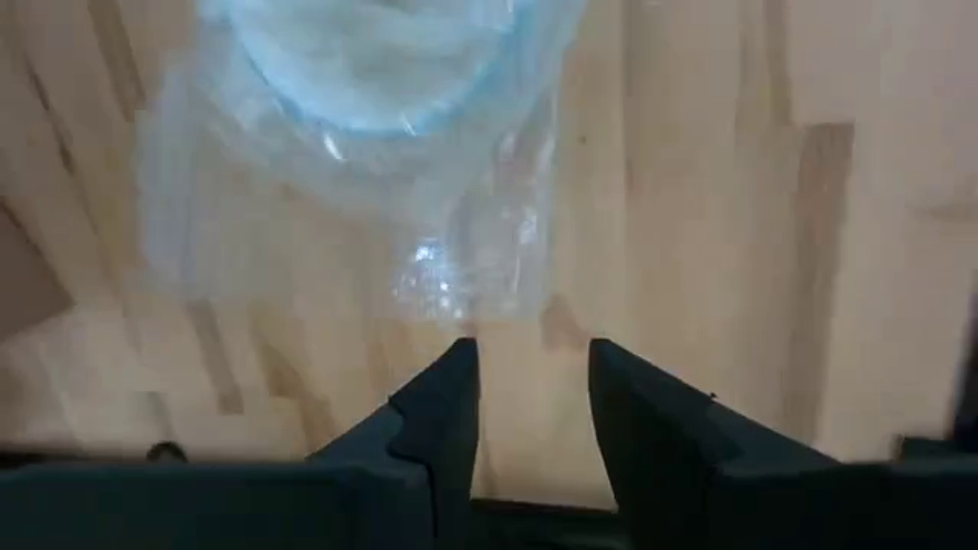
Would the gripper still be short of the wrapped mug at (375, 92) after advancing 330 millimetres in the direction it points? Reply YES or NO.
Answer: NO
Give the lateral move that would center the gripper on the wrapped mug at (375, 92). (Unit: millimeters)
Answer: left by 66 millimetres
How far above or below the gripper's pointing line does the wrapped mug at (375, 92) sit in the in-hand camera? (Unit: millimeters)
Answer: up by 59 millimetres
